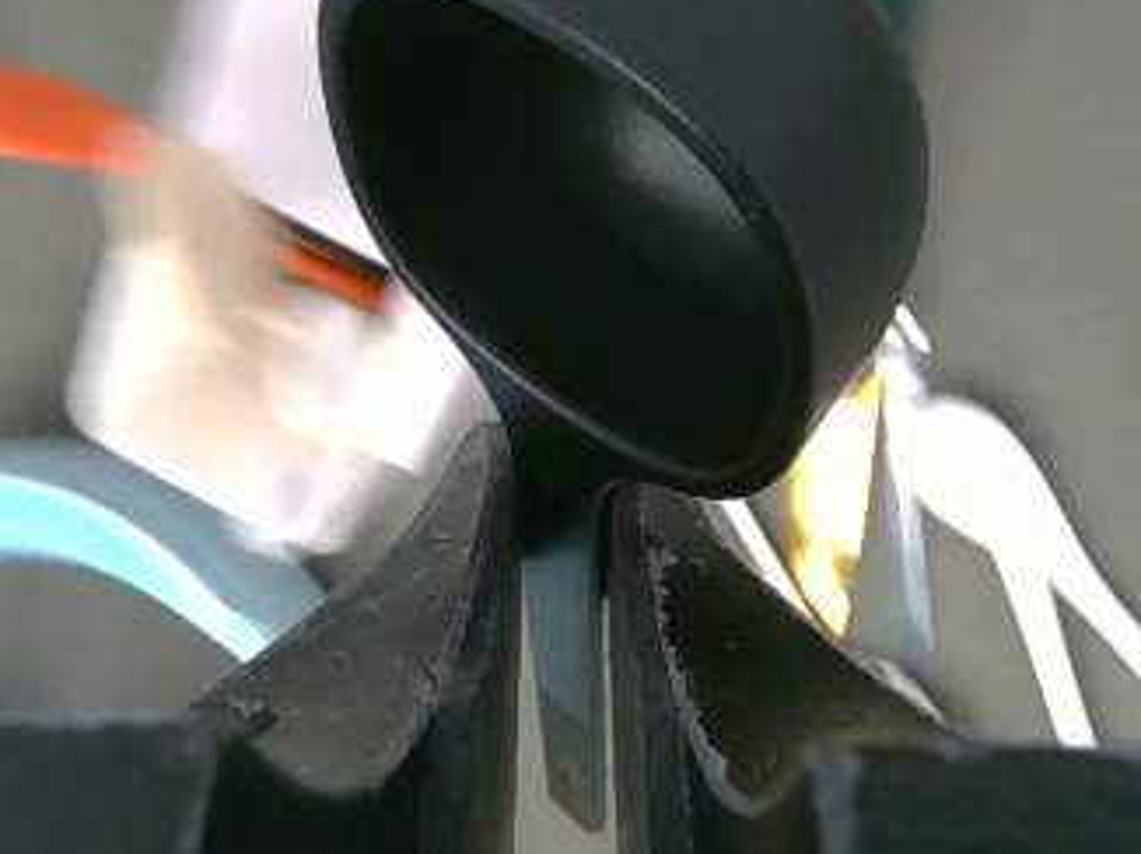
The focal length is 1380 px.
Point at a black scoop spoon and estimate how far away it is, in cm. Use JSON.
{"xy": [596, 33], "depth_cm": 9.0}
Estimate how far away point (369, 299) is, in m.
0.23
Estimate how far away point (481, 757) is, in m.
0.09
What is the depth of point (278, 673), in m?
0.08
